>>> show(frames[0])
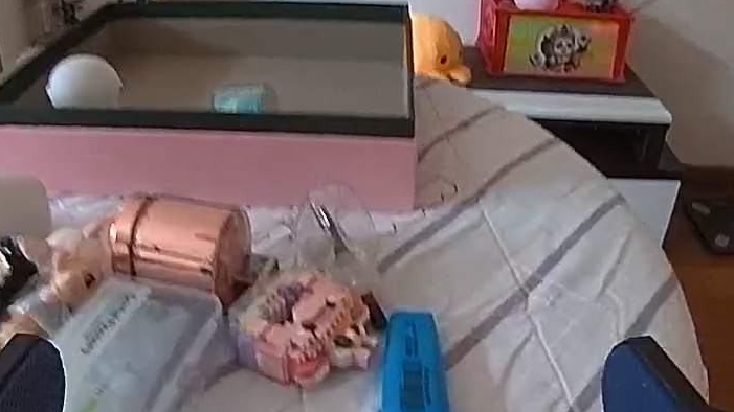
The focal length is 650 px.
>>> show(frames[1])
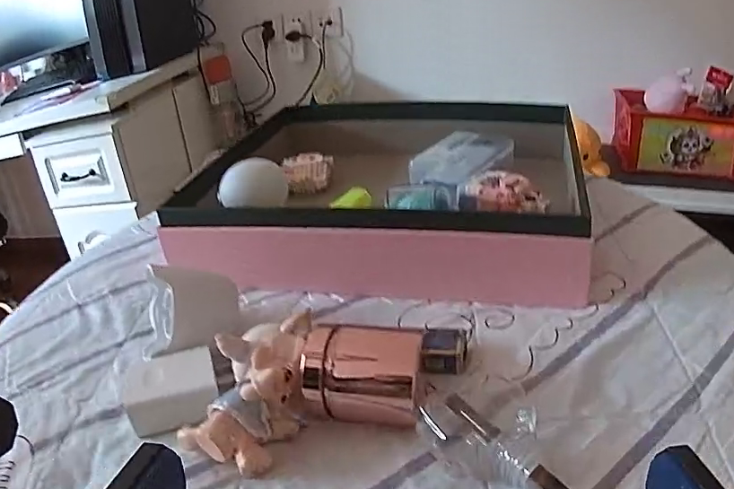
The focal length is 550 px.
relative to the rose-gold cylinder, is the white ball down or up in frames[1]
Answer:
up
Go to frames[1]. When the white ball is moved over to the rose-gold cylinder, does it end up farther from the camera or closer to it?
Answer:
closer
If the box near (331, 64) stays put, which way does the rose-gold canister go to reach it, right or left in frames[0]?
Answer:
right
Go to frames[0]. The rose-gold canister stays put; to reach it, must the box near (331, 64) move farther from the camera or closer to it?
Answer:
closer
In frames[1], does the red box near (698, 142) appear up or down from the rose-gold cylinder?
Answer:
up
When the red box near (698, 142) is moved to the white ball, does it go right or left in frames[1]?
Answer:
left
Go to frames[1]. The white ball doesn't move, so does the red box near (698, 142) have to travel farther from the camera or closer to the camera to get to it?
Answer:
closer
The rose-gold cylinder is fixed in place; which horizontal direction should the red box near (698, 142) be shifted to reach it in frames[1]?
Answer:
left
